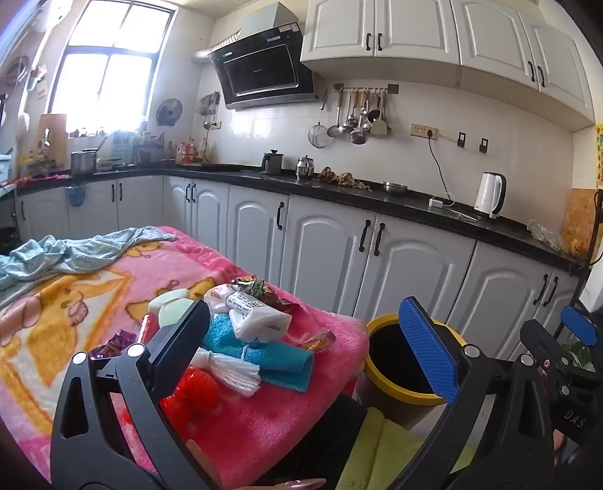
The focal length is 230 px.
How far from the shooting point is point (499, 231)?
2.055 ft

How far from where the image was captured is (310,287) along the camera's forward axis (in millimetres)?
1063

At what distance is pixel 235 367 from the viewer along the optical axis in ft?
0.790

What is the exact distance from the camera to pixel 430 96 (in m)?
1.030

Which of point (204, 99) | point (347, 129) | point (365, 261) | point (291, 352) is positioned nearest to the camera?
point (291, 352)

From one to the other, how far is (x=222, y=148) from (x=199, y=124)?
52.0cm

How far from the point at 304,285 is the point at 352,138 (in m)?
0.952

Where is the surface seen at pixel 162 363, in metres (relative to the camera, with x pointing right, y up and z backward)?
(-0.049, -0.043, -0.062)

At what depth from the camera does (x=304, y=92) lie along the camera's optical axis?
134.1 centimetres

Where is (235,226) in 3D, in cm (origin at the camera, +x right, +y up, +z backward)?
(-36.3, 7.5, -124.5)

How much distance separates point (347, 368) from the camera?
30.2 centimetres

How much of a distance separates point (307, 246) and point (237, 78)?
1.524 meters

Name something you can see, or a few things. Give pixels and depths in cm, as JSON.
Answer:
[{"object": "pink blanket", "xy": [263, 426], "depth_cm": 19.4}, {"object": "towel", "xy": [263, 352], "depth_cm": 26.6}]

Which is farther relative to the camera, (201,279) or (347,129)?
(347,129)

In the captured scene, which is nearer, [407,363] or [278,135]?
[407,363]

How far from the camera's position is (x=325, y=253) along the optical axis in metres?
0.984

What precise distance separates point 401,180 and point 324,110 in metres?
0.699

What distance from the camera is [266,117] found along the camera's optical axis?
1655mm
